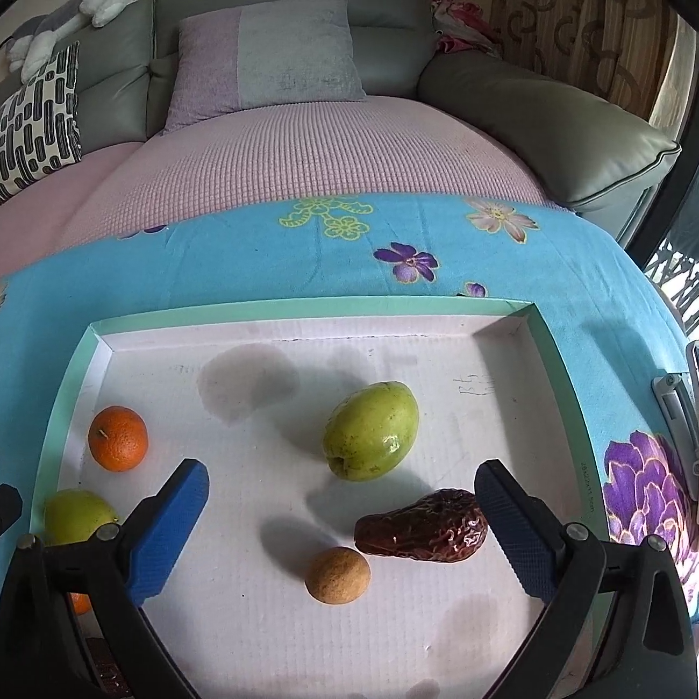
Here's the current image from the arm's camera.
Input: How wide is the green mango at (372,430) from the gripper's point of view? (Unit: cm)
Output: 4.5 centimetres.
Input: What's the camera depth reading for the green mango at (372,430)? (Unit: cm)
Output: 12.9 centimetres.
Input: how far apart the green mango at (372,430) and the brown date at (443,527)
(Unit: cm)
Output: 4.9 centimetres.
